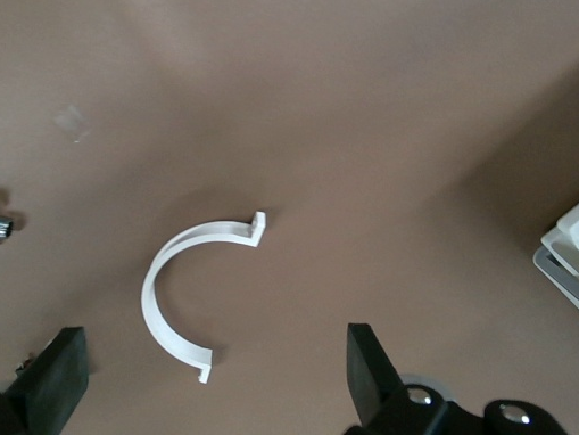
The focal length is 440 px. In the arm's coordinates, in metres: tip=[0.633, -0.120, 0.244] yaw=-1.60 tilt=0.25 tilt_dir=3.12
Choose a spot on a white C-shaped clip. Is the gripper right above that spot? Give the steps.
White C-shaped clip: pixel (152, 298)
Spot straight below the gripper: (234, 142)
Error right in the image ≈ -0.087 m
Error up in the image ≈ -0.164 m
Image right, in the arm's axes = (cos(yaw), sin(yaw)) = (cos(-1.60), sin(-1.60)) = (-0.029, -1.000)
Image up, in the arm's axes = (-sin(yaw), cos(yaw)) = (1.000, -0.029)
Move = error right × image right + error up × image up = -0.087 × (-0.029, -1.000) + (-0.164) × (1.000, -0.029) = (-0.161, 0.092) m
Target = tip + move = (0.633, -0.120) + (-0.161, 0.092) = (0.472, -0.028) m
Length of the move = √((-0.161)² + 0.092²) = 0.185 m
Lined up (within 0.02 m)? 0.185 ≥ 0.02, so no
